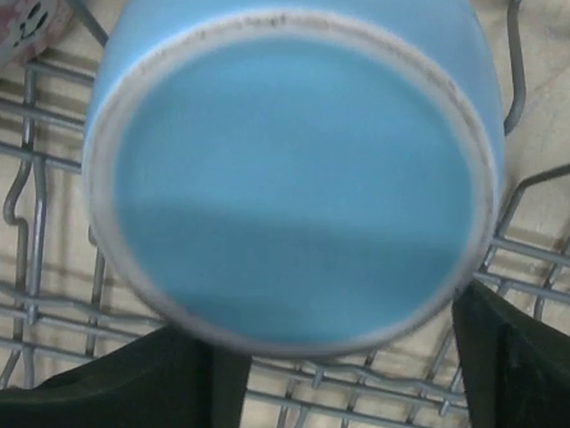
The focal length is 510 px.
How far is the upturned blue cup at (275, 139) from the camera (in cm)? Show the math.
Actual size ≈ 5.4 cm
Edge pixels: (83, 139), (504, 139)
Size in pixels = 504 − 83 = 421 px
Distance = focal length × actual size / size in pixels = 510 × 5.4 / 421 = 6.5 cm
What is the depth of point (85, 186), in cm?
6.5
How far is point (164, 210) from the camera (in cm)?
6.8
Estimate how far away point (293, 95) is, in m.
0.060
